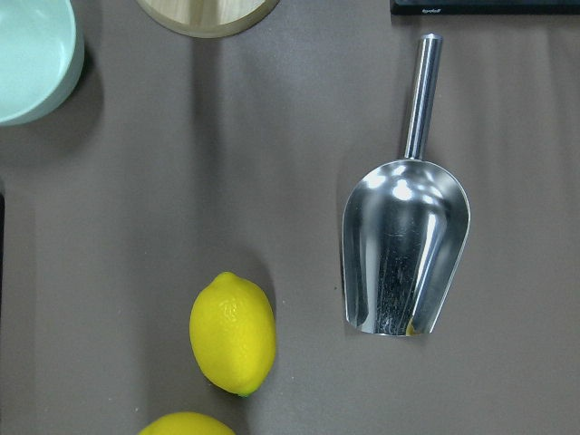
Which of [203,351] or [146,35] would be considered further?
[146,35]

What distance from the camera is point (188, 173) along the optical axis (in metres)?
0.362

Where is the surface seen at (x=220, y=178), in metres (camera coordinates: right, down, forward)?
(-0.061, -0.032, 0.362)

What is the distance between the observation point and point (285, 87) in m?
0.366

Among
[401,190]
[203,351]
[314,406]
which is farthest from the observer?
[314,406]

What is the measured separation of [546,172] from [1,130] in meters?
0.475

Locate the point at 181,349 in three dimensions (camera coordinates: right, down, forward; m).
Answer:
(-0.093, 0.113, 0.356)

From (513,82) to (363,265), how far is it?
0.209m

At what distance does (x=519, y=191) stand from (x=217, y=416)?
32.1 centimetres

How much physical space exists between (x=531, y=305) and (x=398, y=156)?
0.559 ft

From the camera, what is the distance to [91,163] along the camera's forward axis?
36.3cm

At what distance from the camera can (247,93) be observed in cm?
36.6

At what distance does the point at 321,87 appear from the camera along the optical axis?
36.5 centimetres

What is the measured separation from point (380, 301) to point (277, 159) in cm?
14.6

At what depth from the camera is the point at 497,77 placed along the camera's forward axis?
1.197ft

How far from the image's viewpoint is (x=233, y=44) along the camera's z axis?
1.206 ft

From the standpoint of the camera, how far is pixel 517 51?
0.366 meters

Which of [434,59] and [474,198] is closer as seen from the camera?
[434,59]

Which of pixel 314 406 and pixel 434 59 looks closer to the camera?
pixel 434 59

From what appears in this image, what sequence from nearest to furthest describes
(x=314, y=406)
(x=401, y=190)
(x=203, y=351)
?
(x=203, y=351) < (x=401, y=190) < (x=314, y=406)

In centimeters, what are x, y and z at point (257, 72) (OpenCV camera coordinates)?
(-2.9, -12.6, 36.6)

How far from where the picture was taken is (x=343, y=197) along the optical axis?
362 mm

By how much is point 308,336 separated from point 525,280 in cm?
19.1
